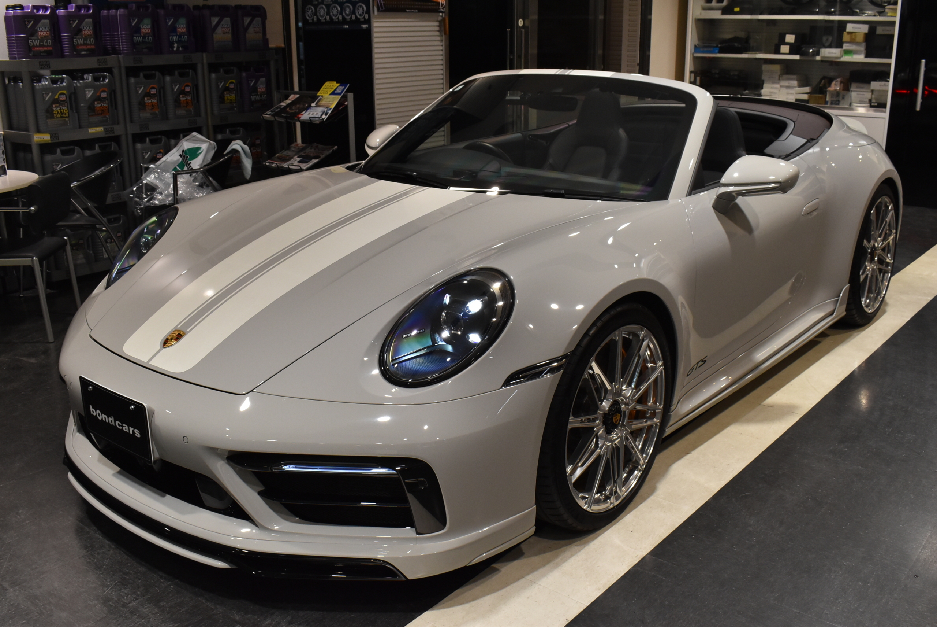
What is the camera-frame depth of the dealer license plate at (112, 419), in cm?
228.0
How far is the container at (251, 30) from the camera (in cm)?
600.0
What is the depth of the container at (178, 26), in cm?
559.3
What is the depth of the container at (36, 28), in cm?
494.6
